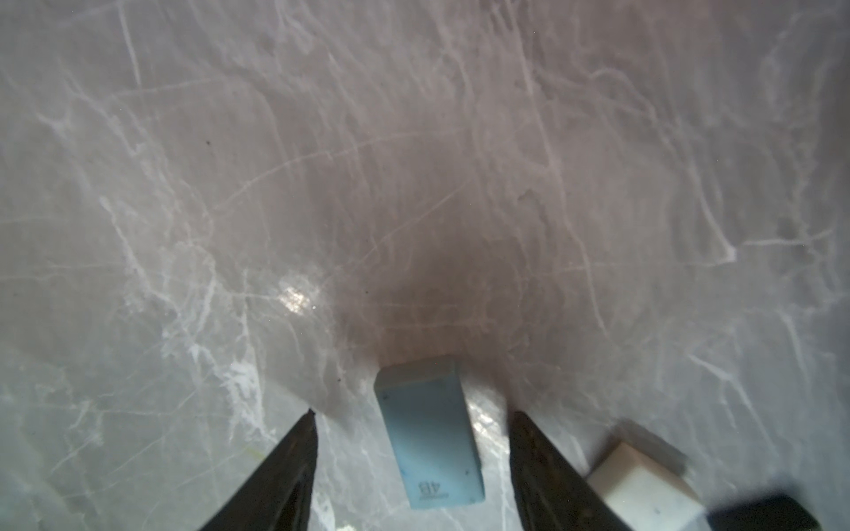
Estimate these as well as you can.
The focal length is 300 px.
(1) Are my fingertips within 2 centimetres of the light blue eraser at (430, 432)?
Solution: Yes
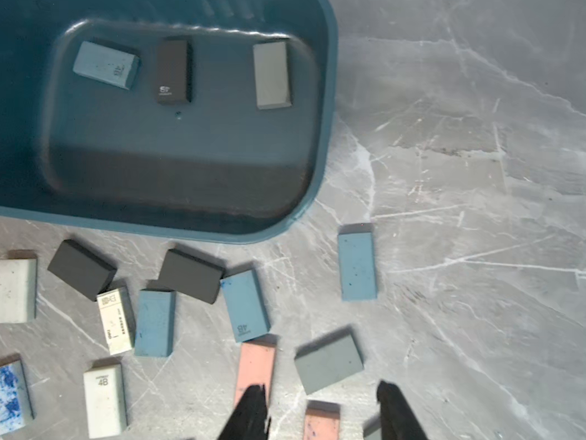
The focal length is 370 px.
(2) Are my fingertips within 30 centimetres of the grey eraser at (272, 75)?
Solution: Yes
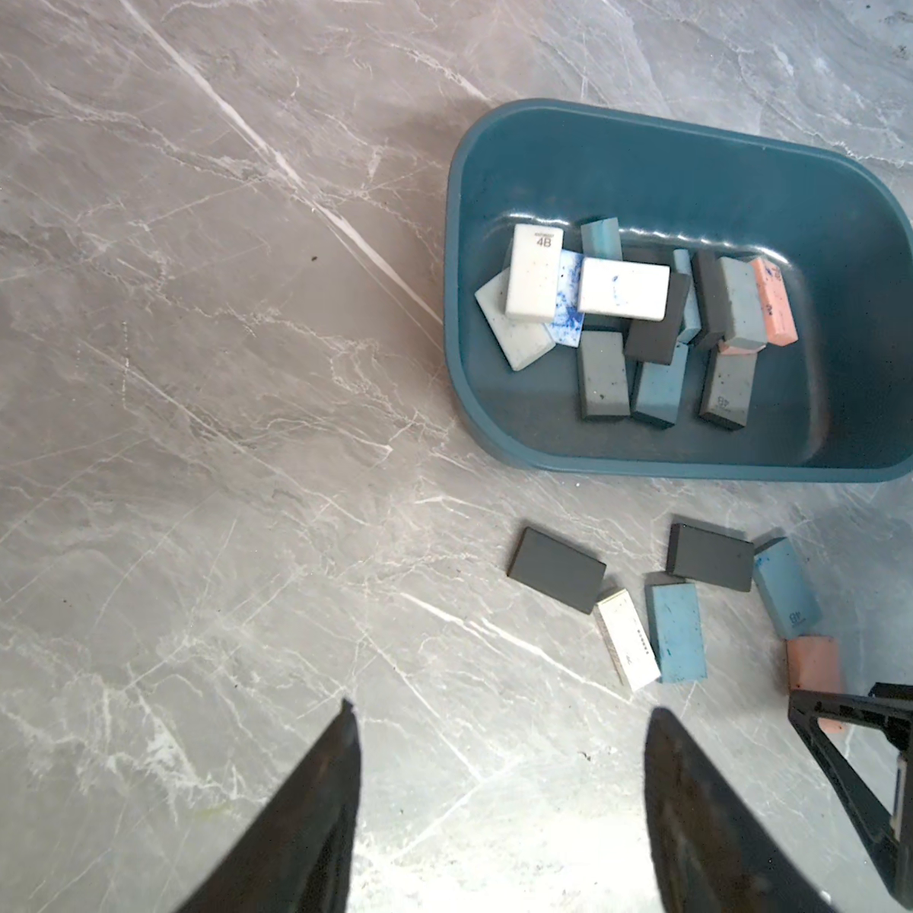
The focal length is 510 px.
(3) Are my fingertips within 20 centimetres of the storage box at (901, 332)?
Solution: No
